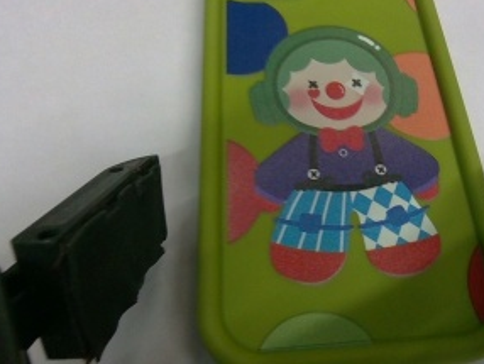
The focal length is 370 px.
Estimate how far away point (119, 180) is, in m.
0.075
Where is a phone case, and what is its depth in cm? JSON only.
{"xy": [354, 271], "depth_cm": 8.9}
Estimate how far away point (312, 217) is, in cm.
9.3
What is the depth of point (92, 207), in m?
0.066
